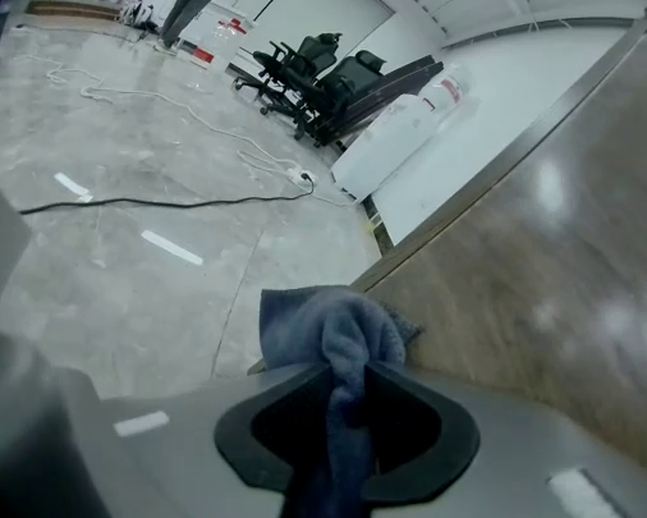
- What's the range from the camera to the cloth?
- Roughly 10.2 cm
- how far is point (196,360) from point (409,127) in real life
- Roughly 149.0 cm
